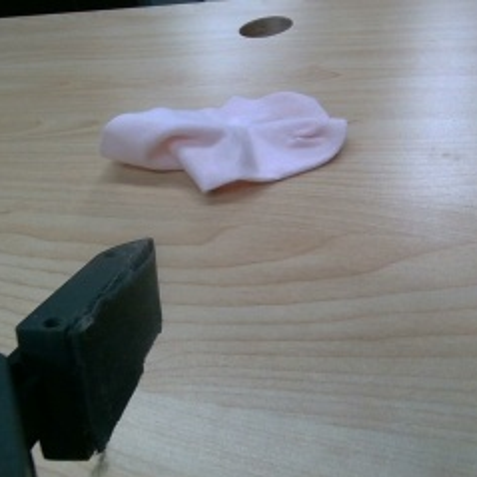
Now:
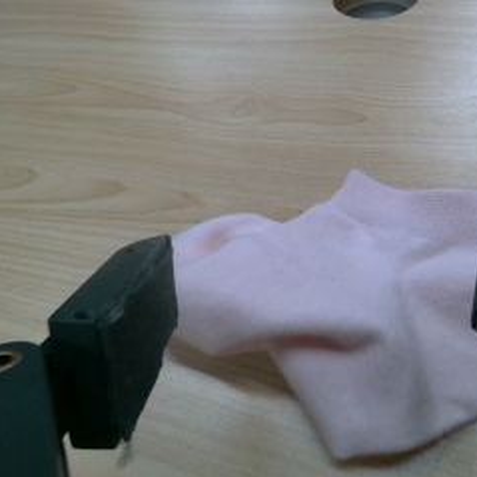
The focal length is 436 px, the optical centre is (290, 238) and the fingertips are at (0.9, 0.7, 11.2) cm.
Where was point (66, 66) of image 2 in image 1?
[61, 74]
